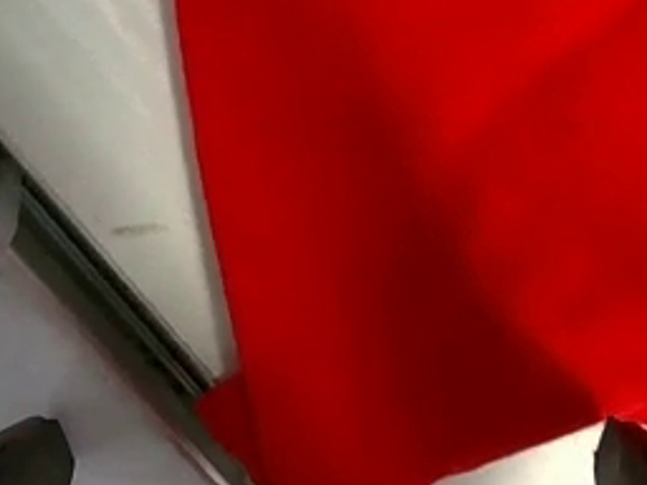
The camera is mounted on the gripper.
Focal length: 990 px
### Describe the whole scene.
A large piece of bright red fabric covers most of the view, with a shadow falling across it. It lies on a pale surface, and a dark grooved strip runs diagonally along the left side. Dark gripper tips show at the lower left and lower right edges.

### Depth of the point @ (622, 46) from the viewer? Report lengths in mm. Digits only.
132

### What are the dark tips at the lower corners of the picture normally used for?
Gripping and picking up objects

### What's the camera depth reading for the spot at (620, 400)? Report lengths in mm. Digits only.
153

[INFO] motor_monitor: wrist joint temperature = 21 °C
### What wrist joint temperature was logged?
21 °C

### Based on this photo, what's the distance between the point @ (622, 46) and the spot at (511, 79)? Report lengths in mm. Digits only.
15

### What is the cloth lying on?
A pale, whitish surface

